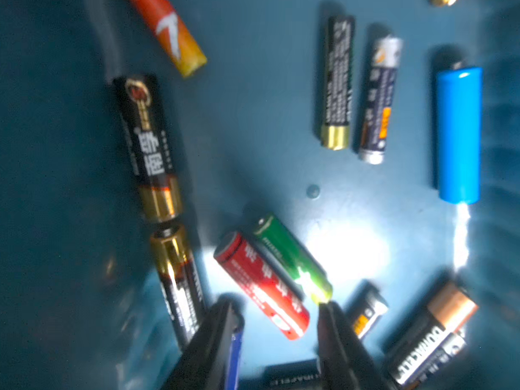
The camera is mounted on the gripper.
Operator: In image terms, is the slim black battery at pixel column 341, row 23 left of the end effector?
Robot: no
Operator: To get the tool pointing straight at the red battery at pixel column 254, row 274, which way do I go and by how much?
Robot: left by 11 millimeters, then up by 1 millimeter
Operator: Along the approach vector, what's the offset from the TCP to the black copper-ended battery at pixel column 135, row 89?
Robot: 32 millimeters
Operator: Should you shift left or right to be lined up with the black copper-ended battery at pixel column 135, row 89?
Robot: left
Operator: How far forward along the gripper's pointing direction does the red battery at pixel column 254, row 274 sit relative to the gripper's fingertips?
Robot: 15 millimeters
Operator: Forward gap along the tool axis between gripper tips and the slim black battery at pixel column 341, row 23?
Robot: 43 millimeters
